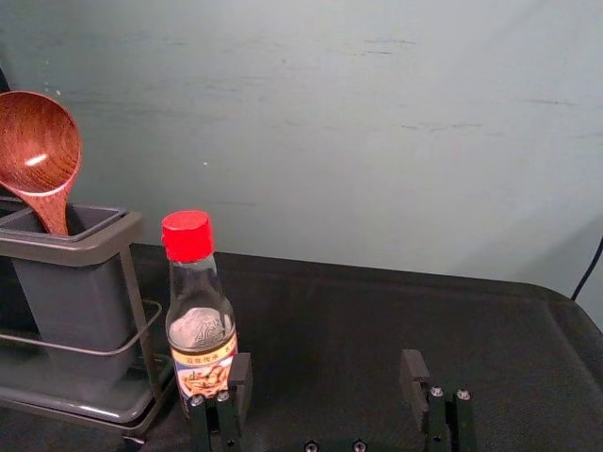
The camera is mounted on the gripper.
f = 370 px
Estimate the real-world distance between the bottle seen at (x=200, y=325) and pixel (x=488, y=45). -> I get 66.2 centimetres.
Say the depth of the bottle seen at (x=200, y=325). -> 25.1 centimetres.
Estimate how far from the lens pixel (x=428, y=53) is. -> That's 65.1 centimetres.
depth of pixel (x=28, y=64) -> It's about 79.0 centimetres away.
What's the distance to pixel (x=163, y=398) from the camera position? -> Close to 32.6 centimetres.
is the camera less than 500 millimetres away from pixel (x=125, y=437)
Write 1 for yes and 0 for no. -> 1
